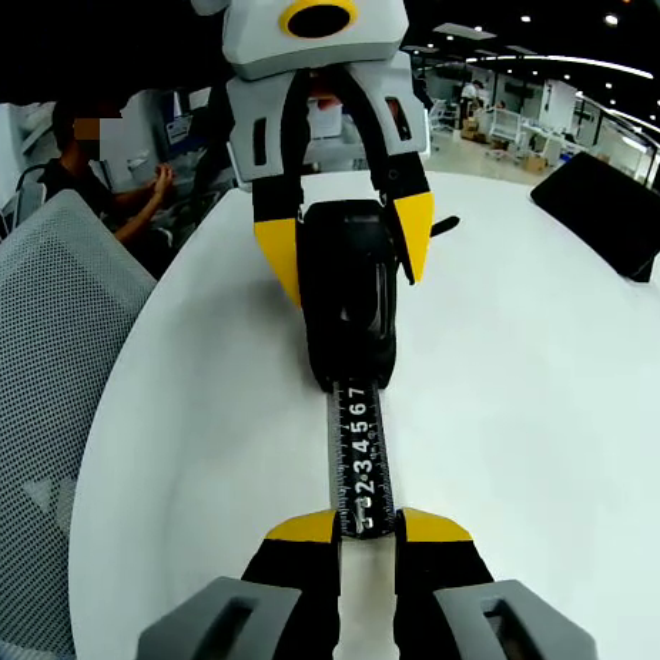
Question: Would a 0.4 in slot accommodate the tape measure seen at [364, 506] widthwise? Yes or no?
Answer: no

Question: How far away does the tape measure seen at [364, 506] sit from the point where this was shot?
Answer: about 4.7 in

